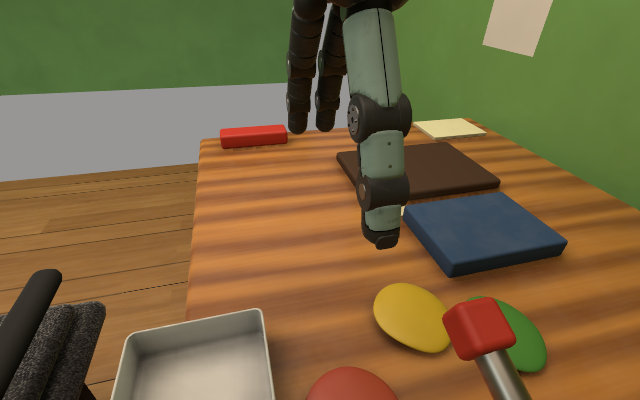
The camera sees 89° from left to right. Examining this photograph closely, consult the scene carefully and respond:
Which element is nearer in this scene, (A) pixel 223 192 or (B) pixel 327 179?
(A) pixel 223 192

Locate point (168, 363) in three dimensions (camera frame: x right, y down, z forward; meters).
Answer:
(-0.178, 0.192, 0.383)

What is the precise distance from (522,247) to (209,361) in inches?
19.17

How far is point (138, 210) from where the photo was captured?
1884mm

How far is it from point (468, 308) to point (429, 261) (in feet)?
1.060

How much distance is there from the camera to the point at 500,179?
773 mm

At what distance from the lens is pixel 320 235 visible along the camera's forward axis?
0.588 meters

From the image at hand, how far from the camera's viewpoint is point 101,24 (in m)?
3.493

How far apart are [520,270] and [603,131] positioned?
515mm

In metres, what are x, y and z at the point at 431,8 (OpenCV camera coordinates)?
(0.461, -0.792, 1.349)

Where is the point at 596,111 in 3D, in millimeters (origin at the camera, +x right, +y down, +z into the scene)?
(668, -214, 788)

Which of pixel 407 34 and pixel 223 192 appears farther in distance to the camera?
pixel 407 34

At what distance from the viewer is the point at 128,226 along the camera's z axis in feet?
5.777

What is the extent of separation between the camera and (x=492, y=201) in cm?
62.9

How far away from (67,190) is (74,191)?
5.1 cm

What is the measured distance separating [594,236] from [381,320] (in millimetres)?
472

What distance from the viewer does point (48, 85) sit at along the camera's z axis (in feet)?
12.023

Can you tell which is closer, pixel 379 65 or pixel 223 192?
pixel 379 65

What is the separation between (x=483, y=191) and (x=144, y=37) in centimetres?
415.2

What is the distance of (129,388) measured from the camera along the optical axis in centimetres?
34.5

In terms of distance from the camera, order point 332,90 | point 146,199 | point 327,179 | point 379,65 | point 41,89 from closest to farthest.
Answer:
point 379,65 < point 332,90 < point 327,179 < point 146,199 < point 41,89

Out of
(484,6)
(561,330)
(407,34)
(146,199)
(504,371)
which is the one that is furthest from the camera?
(146,199)

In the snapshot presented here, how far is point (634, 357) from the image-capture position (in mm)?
406
